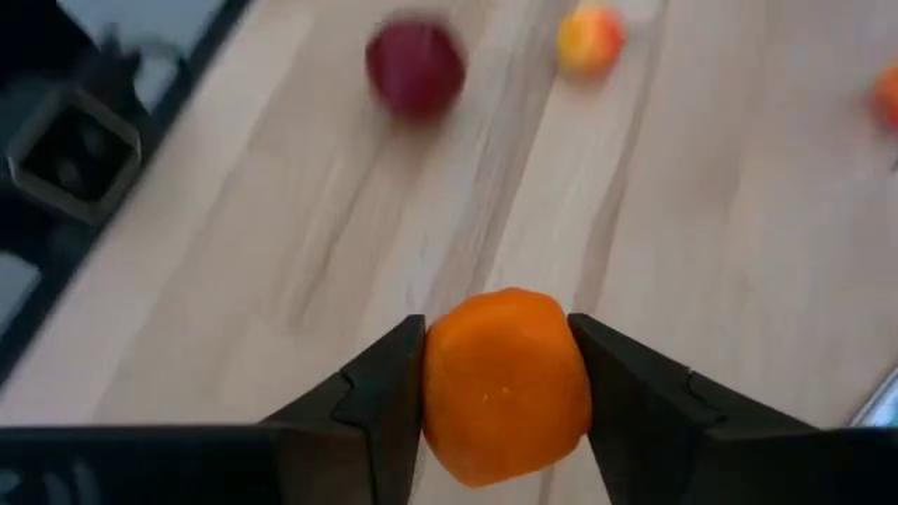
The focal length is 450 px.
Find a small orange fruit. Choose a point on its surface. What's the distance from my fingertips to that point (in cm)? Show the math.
Where the fingertips would meet: at (495, 331), depth ≈ 10.9 cm
Small orange fruit: at (507, 379), depth ≈ 8.9 cm
Ahead = object depth - fingertip depth = 8.9 - 10.9 = -2.0 cm
Right of the fingertips ≈ 0.0 cm
Down from the fingertips ≈ 0.6 cm
Distance = √(ahead² + right² + down²) = √((-2.0)² + 0.0² + 0.6²) = 2.1 cm
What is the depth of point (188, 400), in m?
0.189
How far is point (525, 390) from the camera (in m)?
0.088
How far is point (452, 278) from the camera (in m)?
0.200
